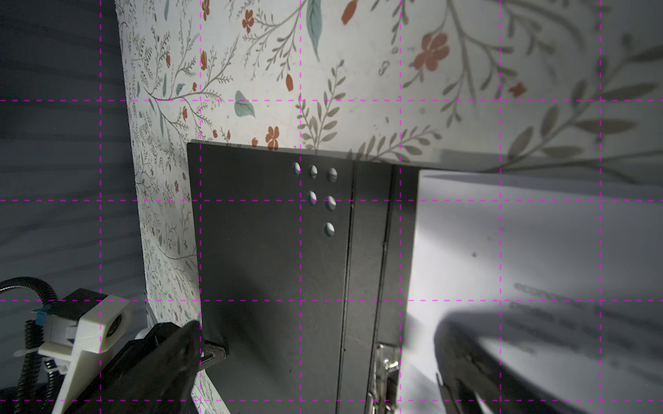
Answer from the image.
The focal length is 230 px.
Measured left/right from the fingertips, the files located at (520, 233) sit 7.0 centimetres to the right.
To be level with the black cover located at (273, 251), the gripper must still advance 8.1 centimetres.
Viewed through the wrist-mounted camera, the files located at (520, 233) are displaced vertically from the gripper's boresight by 4.3 centimetres up.
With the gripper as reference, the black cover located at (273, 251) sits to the left.
